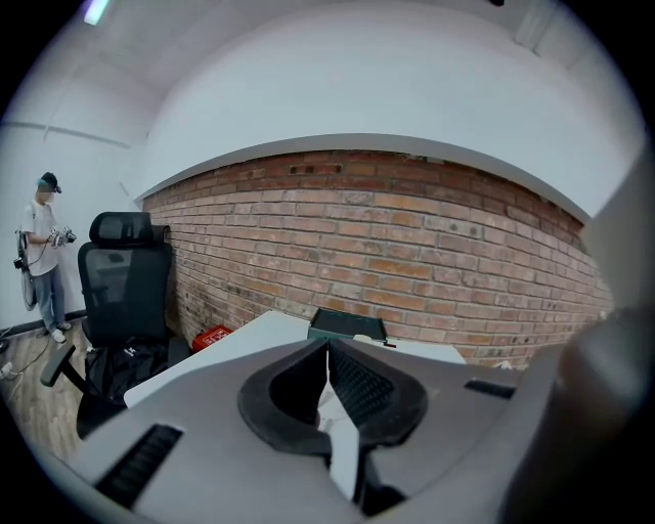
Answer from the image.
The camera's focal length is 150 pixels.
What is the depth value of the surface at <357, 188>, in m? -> 0.540m
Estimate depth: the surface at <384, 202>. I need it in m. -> 0.519m
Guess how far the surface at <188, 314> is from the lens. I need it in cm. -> 92.8cm
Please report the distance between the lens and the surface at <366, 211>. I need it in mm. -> 538mm
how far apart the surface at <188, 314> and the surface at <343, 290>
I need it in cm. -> 122.8cm
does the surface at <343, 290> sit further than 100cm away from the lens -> No
